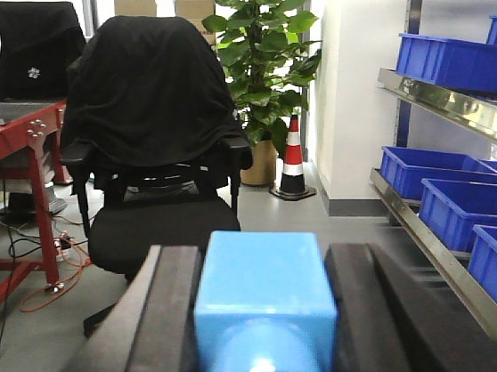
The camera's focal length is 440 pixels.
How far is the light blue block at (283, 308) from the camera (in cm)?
8.5
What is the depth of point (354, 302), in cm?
8.7
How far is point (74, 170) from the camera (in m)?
1.467
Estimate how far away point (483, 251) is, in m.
1.320
